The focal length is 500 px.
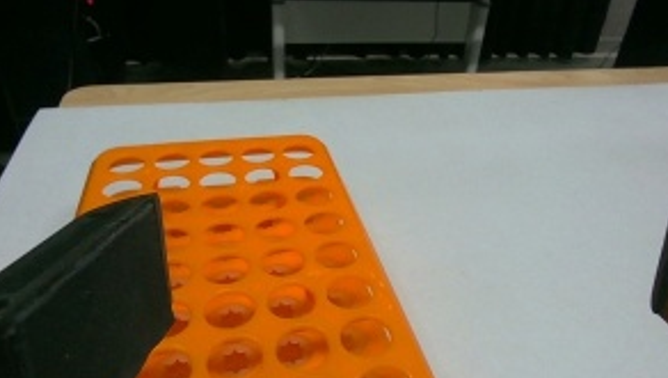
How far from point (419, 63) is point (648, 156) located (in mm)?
2018

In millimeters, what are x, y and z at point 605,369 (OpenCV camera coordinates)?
(127, 85, 223)

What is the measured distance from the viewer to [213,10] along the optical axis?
1.63 metres

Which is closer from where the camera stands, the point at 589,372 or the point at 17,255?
the point at 589,372

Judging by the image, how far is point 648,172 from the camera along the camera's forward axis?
380 mm

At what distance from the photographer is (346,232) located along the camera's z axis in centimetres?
22.5

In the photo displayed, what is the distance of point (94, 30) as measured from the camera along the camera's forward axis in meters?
1.78

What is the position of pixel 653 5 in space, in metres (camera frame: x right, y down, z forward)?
(0.923, -0.530, 1.380)

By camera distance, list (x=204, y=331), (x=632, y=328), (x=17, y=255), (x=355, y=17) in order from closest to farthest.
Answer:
(x=204, y=331) < (x=632, y=328) < (x=17, y=255) < (x=355, y=17)

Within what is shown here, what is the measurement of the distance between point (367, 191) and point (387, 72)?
1.98 metres

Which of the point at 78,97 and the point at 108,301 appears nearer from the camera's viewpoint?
the point at 108,301

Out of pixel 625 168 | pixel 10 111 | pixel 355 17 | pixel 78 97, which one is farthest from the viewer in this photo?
pixel 355 17

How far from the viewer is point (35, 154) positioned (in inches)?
14.26

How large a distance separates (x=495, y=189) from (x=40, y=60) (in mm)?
1313

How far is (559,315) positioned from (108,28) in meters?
2.01

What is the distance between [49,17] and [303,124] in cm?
113.4

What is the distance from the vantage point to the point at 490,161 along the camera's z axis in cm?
38.3

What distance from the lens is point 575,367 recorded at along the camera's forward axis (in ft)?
0.73

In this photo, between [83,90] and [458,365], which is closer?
[458,365]

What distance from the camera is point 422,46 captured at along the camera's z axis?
2335 millimetres

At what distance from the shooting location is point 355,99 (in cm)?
47.0

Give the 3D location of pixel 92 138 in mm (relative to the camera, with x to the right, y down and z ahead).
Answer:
(-181, -38, 385)

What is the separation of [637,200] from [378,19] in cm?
161.1
